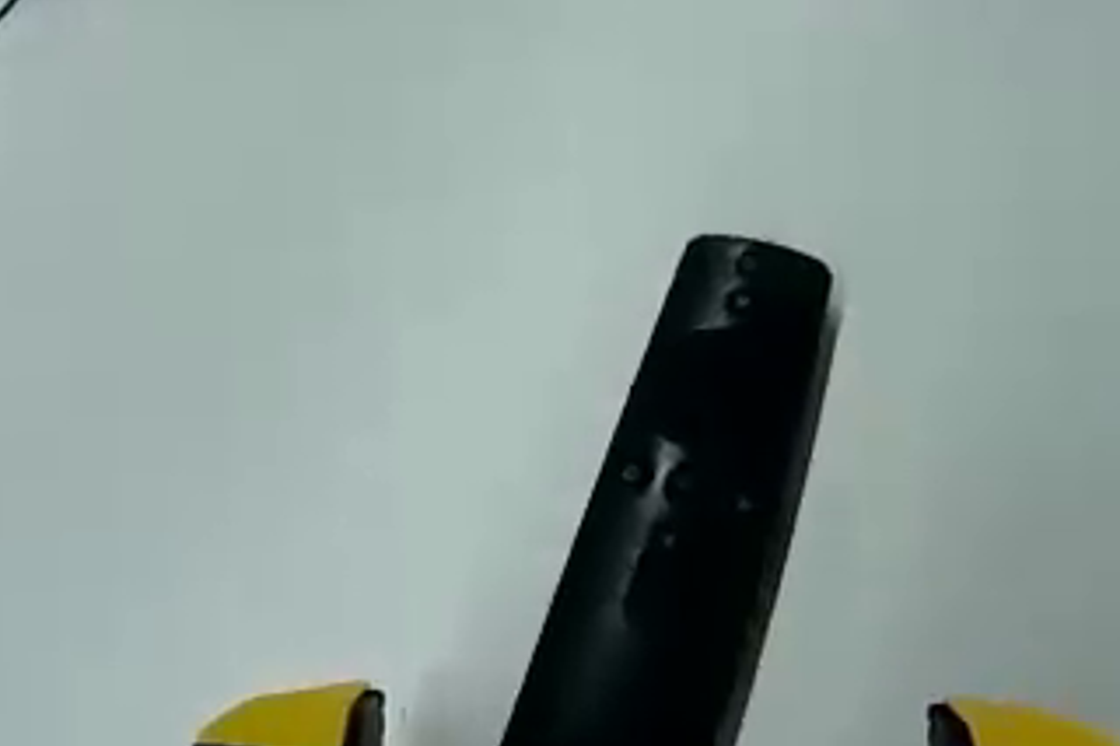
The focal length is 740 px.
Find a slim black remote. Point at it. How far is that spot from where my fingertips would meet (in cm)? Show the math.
Where the fingertips would meet: pixel (654, 621), depth ≈ 12.4 cm
Slim black remote: pixel (659, 572), depth ≈ 13.5 cm
Forward = object depth - fingertip depth = 13.5 - 12.4 = 1.1 cm
Right of the fingertips ≈ 0.1 cm
Down from the fingertips ≈ -0.6 cm
Straight-line distance = √(forward² + right² + down²) = √(1.1² + 0.1² + (-0.6)²) = 1.3 cm
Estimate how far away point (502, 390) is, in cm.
17.0
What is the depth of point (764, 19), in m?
0.26
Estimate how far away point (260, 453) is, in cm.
15.9
